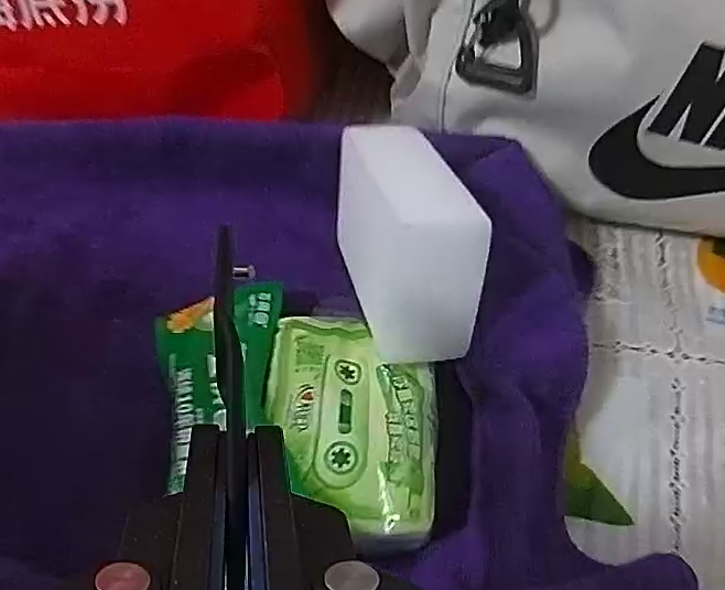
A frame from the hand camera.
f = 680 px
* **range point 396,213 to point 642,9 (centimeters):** 13.0
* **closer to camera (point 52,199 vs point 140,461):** point 140,461
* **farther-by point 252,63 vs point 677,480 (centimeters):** 6.5
